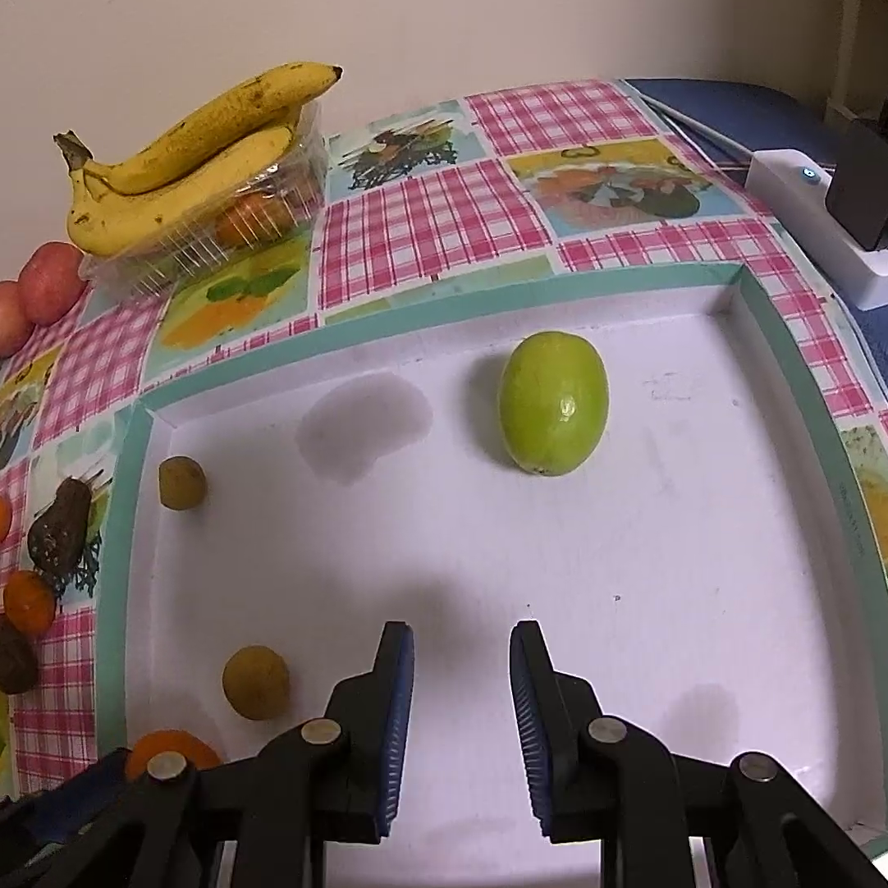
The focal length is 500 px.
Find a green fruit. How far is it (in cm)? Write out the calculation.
Location: (553, 402)
Edge pixels: (496, 403), (609, 403)
Size in the image = 609 - 496 = 113 px
Real size: about 3.7 cm
Distance from the camera = focal length * real size / size in the image = 500 * 3.7 / 113 = 16.4 cm
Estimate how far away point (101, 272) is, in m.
0.245
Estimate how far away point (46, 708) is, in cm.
19.4
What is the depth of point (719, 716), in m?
0.140
